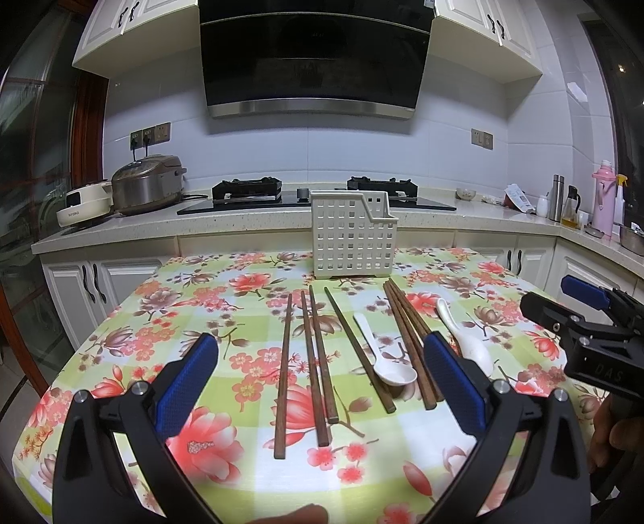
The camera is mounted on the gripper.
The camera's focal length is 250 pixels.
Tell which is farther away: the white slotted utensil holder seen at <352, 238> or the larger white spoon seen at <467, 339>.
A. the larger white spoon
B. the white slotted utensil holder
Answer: B.
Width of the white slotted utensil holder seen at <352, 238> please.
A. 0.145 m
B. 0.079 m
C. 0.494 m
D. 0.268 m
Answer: A.
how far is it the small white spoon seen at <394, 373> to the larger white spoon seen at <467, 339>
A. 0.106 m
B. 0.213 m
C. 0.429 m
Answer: A.
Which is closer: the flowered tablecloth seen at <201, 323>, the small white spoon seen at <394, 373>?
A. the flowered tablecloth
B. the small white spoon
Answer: B.
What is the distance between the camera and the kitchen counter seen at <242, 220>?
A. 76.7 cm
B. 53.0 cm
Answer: B.
